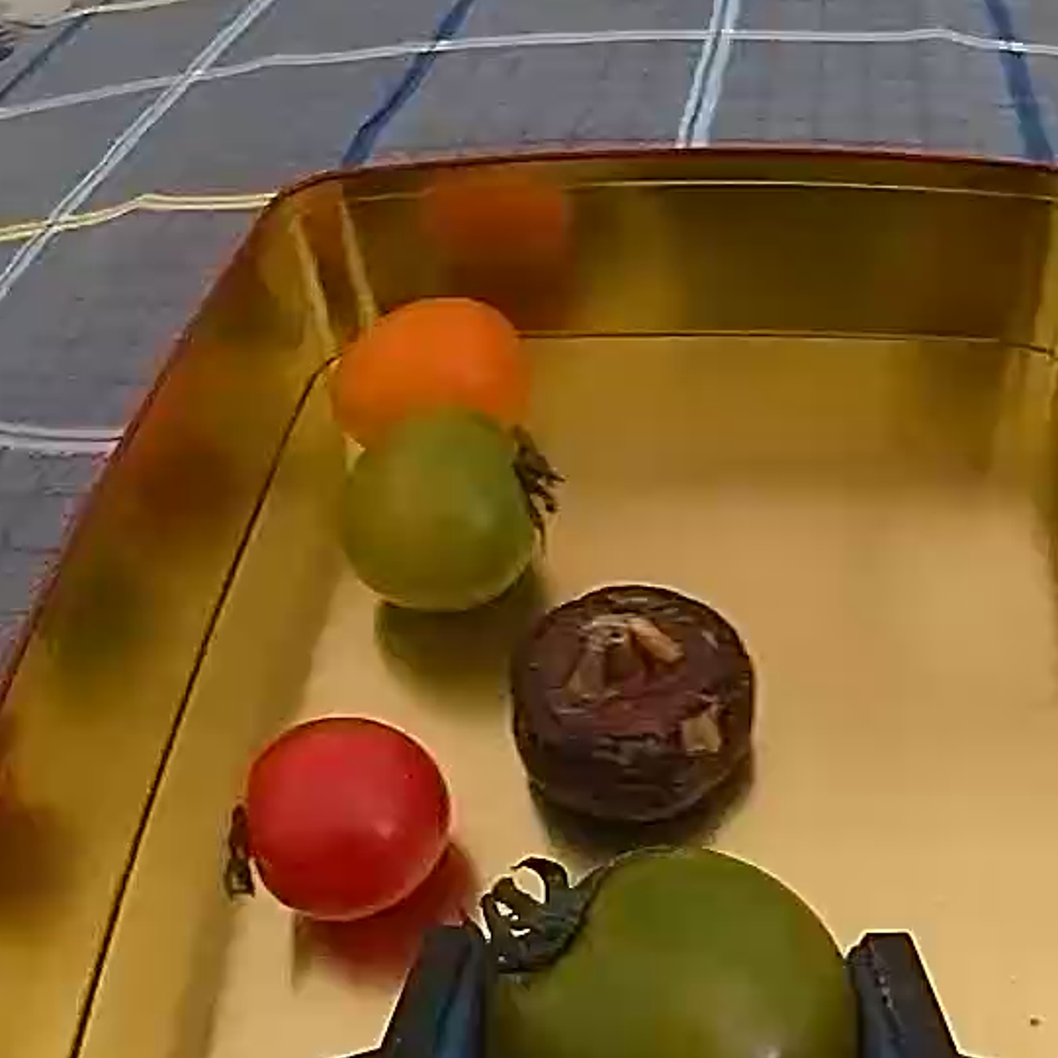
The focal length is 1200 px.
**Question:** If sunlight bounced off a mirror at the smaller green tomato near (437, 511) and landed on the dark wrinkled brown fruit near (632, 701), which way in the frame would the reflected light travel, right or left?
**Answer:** Right

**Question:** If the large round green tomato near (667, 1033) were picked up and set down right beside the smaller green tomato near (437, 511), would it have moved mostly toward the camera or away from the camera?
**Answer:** Away from the camera

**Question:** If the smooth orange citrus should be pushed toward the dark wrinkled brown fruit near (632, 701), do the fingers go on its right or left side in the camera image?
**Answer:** Left

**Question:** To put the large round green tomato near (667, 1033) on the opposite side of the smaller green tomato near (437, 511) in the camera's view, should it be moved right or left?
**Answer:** Left

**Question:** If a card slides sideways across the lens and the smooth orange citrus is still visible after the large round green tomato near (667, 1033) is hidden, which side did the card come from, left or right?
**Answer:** Right

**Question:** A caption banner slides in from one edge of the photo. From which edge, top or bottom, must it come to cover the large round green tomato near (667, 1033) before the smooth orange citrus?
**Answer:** Bottom

